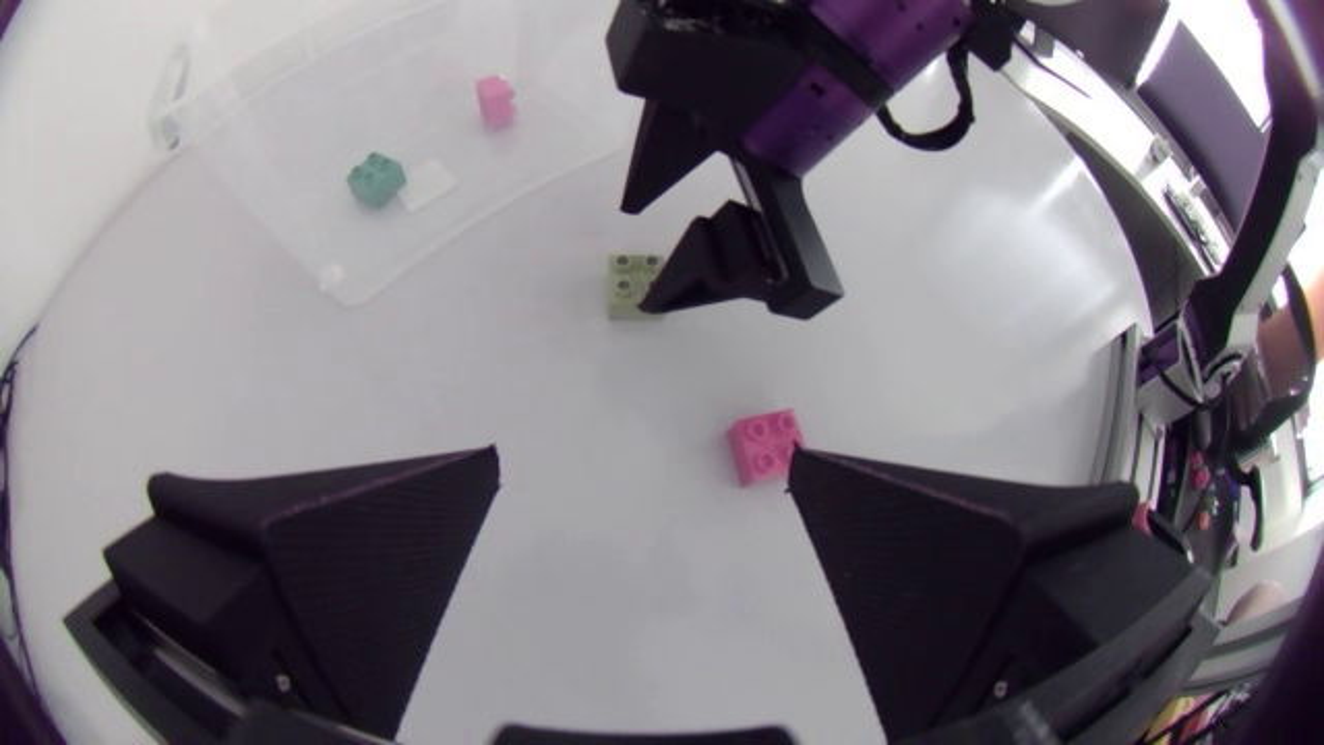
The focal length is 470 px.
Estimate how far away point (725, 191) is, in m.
0.316
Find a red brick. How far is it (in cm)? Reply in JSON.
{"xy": [760, 448], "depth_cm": 21.6}
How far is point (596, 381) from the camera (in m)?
0.243
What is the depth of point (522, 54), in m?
0.388
